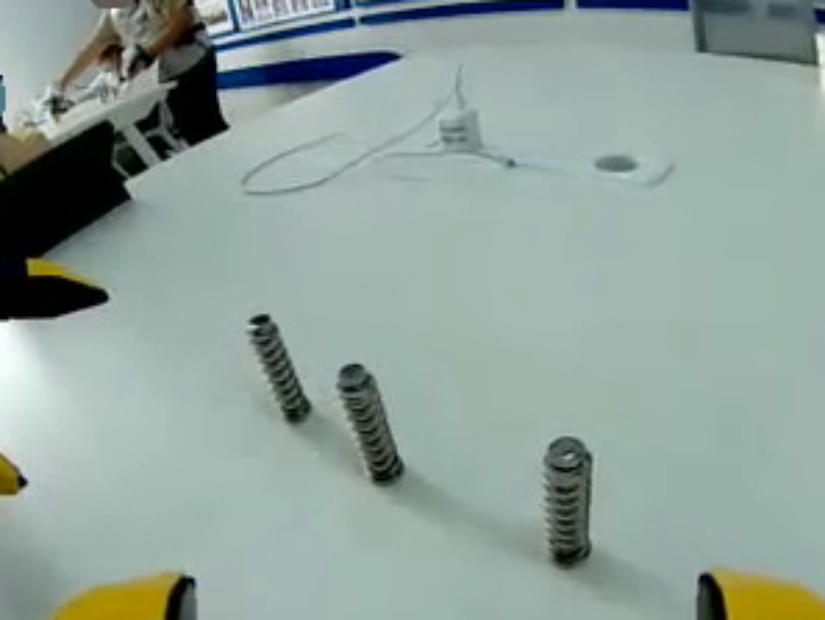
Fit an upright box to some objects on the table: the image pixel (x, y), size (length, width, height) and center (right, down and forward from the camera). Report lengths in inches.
metal spring: [568, 462]; [0.6, 0.4, 2.2]; [2.0, 2.7, 7.2] in
metal spring: [359, 396]; [0.5, 0.3, 2.2]; [-0.6, 2.0, 9.2] in

